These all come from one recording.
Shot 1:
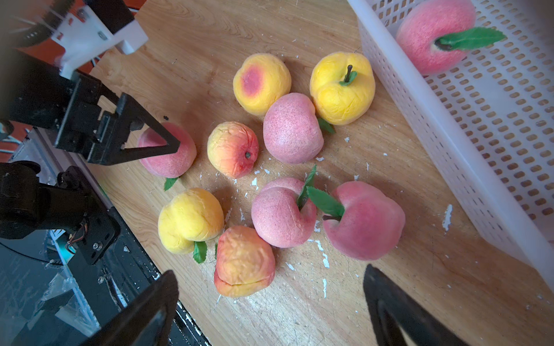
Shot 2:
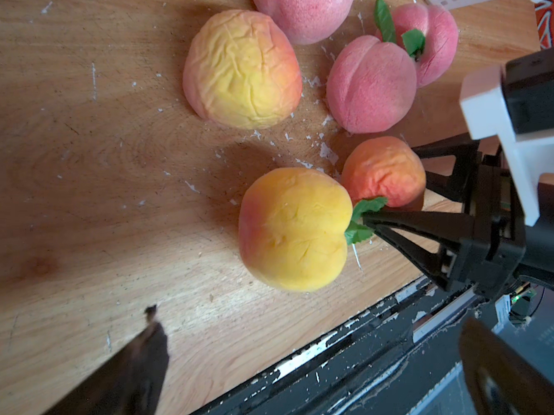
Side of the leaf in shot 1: right.
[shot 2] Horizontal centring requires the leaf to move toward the left.
